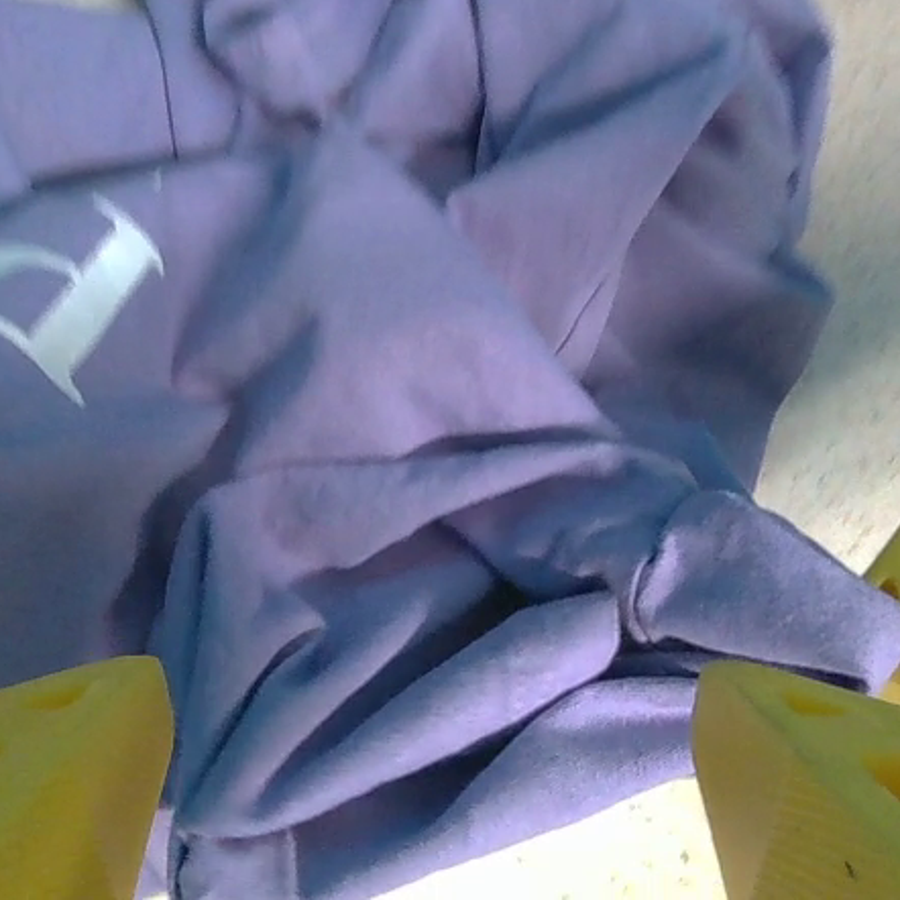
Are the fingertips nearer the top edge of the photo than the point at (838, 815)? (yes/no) Yes
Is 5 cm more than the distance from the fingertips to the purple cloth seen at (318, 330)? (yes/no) No
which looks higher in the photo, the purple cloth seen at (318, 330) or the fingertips The purple cloth seen at (318, 330)
